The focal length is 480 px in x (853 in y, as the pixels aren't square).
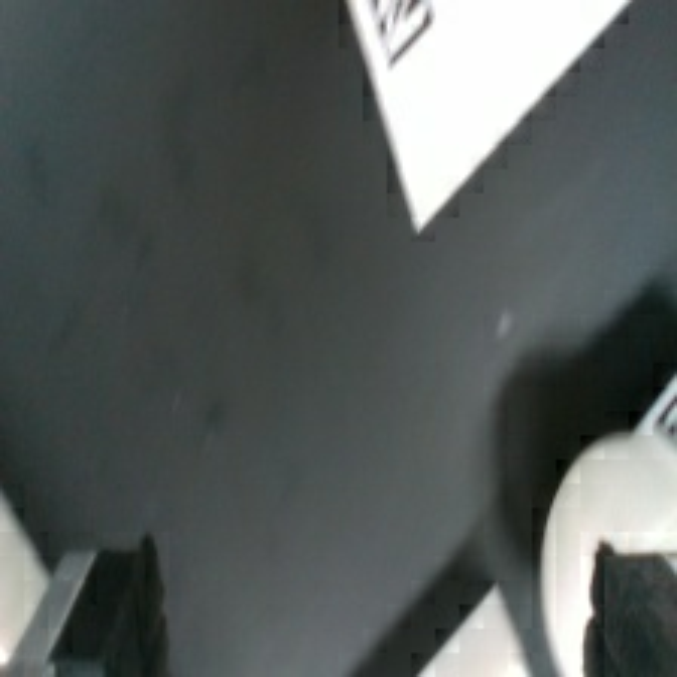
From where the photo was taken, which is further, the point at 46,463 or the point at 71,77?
the point at 46,463

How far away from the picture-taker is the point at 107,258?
0.18m

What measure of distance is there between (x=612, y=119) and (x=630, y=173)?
15 mm

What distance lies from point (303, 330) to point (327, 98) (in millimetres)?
52

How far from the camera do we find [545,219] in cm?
18.8

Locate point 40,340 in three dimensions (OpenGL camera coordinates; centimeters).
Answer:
(-11.9, -0.2, -18.8)

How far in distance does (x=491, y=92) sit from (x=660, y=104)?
6.5cm

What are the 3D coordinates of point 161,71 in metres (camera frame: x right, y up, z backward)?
(-0.066, 0.054, -0.174)

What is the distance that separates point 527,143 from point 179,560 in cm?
17.1

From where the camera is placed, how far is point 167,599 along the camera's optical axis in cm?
20.8

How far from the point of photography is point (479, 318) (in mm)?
193

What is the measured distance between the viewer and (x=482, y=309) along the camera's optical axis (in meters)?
0.19

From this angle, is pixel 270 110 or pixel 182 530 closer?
pixel 270 110

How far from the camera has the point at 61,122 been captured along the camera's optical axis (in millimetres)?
176

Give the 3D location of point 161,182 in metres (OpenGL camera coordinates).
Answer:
(-0.068, 0.032, -0.180)

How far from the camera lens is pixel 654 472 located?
0.19 metres

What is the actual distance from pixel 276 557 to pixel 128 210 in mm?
100

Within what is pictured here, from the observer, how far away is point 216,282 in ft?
0.61

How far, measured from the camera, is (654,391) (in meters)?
0.20

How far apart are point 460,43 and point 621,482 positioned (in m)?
0.11
